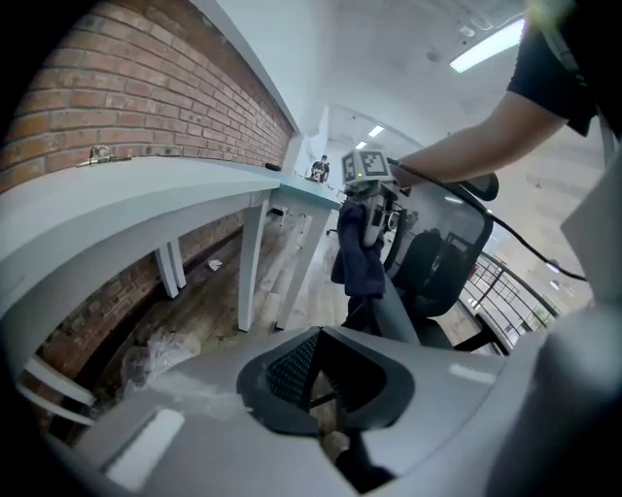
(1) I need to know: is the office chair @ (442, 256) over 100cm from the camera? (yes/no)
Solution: no
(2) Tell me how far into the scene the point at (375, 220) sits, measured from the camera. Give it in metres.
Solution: roughly 0.281m
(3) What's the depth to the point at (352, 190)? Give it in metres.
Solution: roughly 0.287m
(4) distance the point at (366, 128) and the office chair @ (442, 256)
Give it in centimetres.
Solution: roughly 491.6cm
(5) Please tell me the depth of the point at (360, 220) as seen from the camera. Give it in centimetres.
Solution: roughly 28.7cm
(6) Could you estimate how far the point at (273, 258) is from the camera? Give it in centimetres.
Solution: roughly 141.9cm
